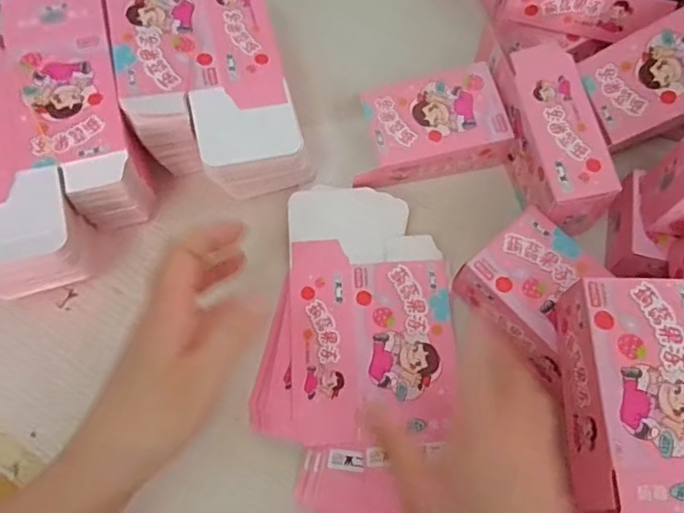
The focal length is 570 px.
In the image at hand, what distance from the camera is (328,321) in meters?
0.403

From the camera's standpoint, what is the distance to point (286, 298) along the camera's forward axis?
411 mm

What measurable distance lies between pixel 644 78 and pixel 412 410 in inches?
11.34

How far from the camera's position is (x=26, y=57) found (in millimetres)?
416

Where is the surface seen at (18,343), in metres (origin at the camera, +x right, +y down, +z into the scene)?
(-0.222, 0.060, 0.411)

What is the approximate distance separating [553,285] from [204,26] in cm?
31.4

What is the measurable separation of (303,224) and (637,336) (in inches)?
9.37

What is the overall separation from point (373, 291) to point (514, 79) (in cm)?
18.6

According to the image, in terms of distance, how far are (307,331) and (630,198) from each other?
25.3 centimetres

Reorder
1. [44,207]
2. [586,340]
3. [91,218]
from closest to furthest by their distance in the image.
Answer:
[586,340] → [44,207] → [91,218]

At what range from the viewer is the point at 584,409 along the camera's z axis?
31.3 cm

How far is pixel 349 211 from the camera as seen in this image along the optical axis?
0.430 m

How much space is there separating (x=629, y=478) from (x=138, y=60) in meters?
0.405

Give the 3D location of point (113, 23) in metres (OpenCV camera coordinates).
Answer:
(-0.164, -0.169, 0.428)

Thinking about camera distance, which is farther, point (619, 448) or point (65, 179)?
point (65, 179)

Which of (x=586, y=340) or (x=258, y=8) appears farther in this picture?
(x=258, y=8)

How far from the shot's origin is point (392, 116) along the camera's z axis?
0.427 metres

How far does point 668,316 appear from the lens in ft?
1.027

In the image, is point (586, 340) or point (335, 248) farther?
point (335, 248)

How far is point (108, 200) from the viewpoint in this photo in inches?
15.70

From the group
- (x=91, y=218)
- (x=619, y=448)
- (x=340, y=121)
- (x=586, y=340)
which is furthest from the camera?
(x=340, y=121)

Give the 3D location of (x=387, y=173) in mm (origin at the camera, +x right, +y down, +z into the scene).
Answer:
(35, -62, 426)

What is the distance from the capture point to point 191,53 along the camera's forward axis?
16.61 inches
